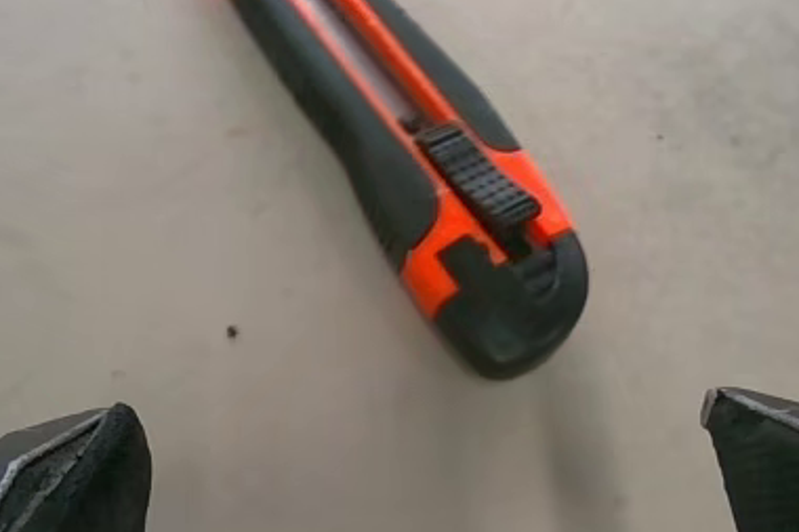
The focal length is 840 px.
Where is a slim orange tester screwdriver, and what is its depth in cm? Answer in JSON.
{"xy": [474, 230], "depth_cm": 15.6}
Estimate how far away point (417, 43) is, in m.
0.175
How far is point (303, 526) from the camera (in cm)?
13.7
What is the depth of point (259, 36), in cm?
17.8
